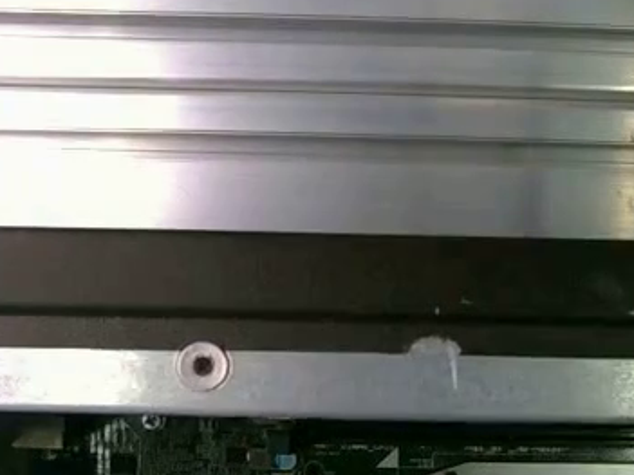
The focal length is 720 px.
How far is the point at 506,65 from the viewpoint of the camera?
0.245m

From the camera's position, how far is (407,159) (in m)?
0.249

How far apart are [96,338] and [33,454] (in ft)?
0.534

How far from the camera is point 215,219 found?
0.825 ft

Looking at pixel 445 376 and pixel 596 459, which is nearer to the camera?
pixel 445 376

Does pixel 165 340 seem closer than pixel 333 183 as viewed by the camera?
Yes

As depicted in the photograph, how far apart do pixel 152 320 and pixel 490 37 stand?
0.668ft

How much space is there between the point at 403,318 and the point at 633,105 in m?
0.208

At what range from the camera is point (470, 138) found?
24.8 cm

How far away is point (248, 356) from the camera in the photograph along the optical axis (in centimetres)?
7.1

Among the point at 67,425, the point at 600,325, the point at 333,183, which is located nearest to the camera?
the point at 600,325

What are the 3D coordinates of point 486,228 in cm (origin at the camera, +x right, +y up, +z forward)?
(5.9, 0.3, 24.7)

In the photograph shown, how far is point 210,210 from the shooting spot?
9.91 inches

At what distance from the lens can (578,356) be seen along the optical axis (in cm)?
6.9

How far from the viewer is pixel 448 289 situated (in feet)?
0.227

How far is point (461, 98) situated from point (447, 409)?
7.59 inches

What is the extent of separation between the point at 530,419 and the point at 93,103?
21.5cm

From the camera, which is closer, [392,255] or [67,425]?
[392,255]

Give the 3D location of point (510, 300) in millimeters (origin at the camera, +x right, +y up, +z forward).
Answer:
(19, -6, 69)

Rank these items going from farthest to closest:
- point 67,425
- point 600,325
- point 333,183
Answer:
point 333,183, point 67,425, point 600,325

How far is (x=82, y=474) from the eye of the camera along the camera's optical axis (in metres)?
0.221

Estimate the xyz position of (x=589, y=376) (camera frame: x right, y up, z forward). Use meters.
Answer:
(0.027, -0.014, 0.069)

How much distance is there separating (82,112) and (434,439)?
0.159 m
